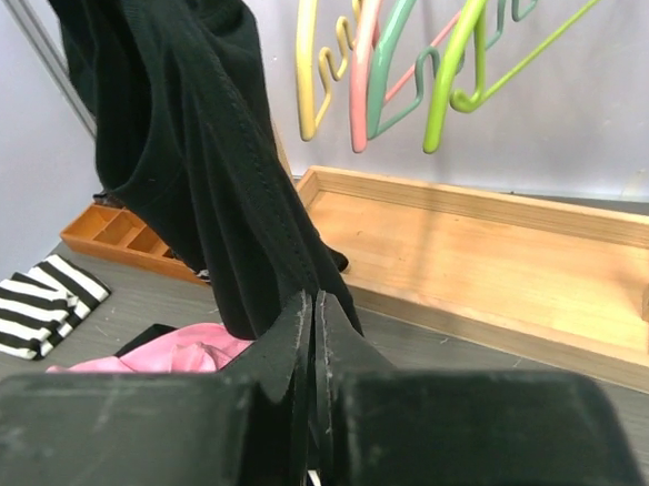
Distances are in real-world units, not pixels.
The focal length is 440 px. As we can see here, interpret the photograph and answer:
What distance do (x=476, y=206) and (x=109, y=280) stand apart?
637 mm

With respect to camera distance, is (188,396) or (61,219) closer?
(188,396)

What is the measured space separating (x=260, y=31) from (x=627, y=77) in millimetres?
538

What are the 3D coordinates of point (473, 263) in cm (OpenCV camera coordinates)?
(21.9, 3.0, 64.0)

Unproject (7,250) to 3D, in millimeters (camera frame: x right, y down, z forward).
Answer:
(-618, 14, 835)

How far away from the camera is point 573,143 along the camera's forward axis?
676 mm

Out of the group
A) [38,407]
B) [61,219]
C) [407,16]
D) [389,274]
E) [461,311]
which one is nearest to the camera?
[38,407]

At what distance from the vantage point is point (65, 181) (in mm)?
934

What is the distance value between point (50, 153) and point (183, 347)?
28.62 inches

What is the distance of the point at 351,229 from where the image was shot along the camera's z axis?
73.7 centimetres

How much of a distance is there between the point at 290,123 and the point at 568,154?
1.560ft

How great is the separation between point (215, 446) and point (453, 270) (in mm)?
638

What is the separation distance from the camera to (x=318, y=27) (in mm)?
674

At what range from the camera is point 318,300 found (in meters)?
0.132

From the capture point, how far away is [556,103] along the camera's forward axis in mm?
641

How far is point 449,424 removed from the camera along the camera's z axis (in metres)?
0.031

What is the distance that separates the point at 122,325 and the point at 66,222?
39.9 centimetres

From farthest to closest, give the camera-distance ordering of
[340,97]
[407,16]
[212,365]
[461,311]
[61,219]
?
[61,219] → [340,97] → [461,311] → [212,365] → [407,16]

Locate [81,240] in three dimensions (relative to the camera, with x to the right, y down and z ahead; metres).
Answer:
(-0.446, -0.005, 0.792)

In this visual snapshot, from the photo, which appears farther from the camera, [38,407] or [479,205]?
[479,205]

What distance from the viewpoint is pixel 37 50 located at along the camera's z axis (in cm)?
84.1

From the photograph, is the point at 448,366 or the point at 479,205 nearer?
the point at 448,366

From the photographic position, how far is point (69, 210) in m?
0.952
